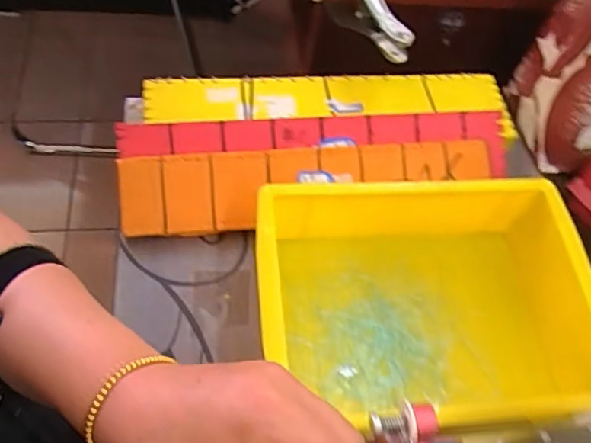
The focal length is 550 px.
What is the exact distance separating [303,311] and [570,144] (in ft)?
1.00

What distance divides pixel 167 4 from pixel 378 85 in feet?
2.26

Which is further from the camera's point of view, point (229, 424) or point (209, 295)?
point (209, 295)

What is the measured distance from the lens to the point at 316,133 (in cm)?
50.0

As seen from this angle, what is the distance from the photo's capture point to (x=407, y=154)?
49.9 cm

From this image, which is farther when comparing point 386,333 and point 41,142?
point 41,142

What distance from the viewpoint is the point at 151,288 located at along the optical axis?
0.45 meters

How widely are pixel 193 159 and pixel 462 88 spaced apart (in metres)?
0.30

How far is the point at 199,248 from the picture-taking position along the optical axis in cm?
47.3

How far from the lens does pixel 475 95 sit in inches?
23.26

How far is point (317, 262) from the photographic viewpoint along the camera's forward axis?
18.27 inches

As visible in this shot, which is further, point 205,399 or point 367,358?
point 367,358

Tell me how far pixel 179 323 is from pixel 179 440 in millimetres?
197

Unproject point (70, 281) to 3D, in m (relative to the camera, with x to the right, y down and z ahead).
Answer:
(-0.141, 0.038, 0.345)

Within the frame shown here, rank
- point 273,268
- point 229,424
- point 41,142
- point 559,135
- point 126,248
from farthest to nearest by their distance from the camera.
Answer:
1. point 41,142
2. point 559,135
3. point 126,248
4. point 273,268
5. point 229,424

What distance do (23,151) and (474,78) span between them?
4.050 feet

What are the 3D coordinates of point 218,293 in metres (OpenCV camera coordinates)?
(-0.063, 0.059, 0.451)

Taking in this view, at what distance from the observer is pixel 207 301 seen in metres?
0.45

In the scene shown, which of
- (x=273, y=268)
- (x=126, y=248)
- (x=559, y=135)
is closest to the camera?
(x=273, y=268)

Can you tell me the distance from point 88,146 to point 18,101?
2.463 feet

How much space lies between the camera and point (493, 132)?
0.53 metres

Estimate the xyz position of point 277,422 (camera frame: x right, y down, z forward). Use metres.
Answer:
(-0.008, 0.086, 0.236)

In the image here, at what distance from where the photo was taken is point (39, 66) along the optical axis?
6.243ft
